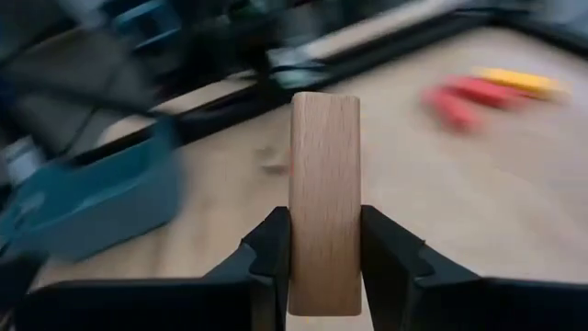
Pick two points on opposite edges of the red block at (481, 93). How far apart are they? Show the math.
True size ≈ 2.7 cm
Edges: (479, 103), (486, 81)
Apparent size = √((486 - 479)² + (103 - 81)²) = 23 px
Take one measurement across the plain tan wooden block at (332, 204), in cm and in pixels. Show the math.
True size ≈ 2.3 cm
Edges: (289, 204), (359, 204)
Apparent size = 359 - 289 = 70 px
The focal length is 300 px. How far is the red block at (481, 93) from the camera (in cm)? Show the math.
Depth = focal length × true size / apparent size = 300 × 2.7 / 23 = 35.2 cm
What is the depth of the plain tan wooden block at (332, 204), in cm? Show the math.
Depth = focal length × true size / apparent size = 300 × 2.3 / 70 = 9.9 cm
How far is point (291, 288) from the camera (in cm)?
9.0
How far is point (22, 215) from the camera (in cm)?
35.5
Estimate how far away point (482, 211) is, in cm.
26.0
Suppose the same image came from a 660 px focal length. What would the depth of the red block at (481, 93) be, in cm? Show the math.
Depth = focal length × true size / apparent size = 660 × 2.7 / 23 = 77.5 cm
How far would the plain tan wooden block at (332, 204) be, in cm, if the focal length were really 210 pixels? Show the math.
Depth = focal length × true size / apparent size = 210 × 2.3 / 70 = 6.9 cm
